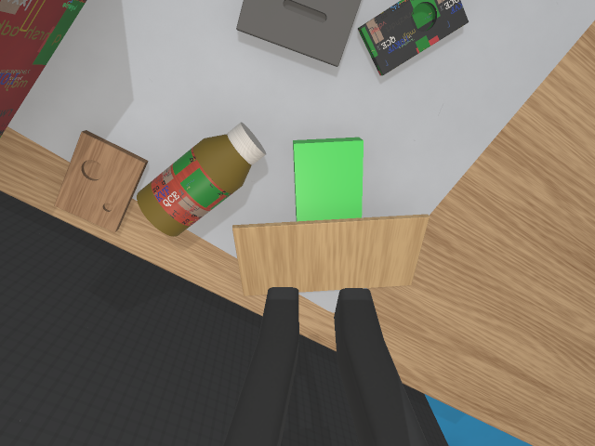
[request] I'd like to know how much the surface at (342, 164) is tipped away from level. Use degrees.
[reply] Roughly 0 deg.
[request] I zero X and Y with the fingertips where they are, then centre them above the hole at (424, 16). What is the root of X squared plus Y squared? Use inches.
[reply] Roughly 5.7in.
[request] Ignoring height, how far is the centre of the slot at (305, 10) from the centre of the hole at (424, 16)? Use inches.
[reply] Roughly 3.4in.
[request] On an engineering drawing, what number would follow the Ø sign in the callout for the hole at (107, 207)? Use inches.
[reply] Roughly 0.3in.
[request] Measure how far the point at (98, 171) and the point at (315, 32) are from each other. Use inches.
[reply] Roughly 7.9in.
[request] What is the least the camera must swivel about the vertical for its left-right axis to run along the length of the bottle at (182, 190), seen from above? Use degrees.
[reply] Roughly 37 deg.
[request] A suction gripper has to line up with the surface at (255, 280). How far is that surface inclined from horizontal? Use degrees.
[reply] Roughly 19 deg.
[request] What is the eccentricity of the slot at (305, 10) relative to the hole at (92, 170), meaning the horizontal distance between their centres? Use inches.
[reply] Roughly 7.9in.
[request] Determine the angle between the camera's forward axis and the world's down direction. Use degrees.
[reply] Roughly 21 deg.
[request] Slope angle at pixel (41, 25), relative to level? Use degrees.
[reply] Roughly 90 deg.
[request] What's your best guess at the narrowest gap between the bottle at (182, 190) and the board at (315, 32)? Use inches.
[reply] Roughly 2.4in.
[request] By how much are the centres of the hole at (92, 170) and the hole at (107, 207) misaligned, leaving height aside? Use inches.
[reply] Roughly 1.2in.
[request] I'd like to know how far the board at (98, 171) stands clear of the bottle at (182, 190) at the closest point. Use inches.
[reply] Roughly 0.4in.
